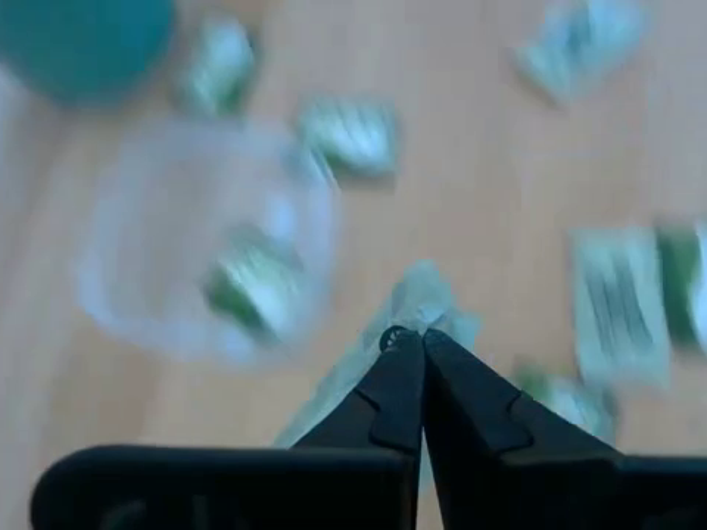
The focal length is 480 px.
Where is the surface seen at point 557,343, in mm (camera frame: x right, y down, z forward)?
(83, 32, 192)

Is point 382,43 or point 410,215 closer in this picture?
point 410,215

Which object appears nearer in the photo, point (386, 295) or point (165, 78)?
point (386, 295)

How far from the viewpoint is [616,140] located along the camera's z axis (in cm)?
21.3

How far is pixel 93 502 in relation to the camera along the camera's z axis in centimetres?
3.7

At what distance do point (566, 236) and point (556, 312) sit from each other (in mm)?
34

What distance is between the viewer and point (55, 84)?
22.7 centimetres

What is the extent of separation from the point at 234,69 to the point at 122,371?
164 mm

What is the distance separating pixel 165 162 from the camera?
9.76 inches

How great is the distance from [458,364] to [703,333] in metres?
0.153

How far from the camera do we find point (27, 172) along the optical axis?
10.22 inches

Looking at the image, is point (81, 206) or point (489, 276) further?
point (81, 206)

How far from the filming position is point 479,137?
22.4cm

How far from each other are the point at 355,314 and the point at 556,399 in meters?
0.088

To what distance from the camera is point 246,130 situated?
0.246 metres

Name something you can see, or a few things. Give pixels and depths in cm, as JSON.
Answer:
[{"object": "tub", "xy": [211, 242], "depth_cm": 23.0}, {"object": "packet", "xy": [246, 287], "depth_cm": 21.9}]

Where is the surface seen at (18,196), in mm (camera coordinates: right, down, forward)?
(-179, -37, 256)

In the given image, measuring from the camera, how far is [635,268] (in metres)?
0.194
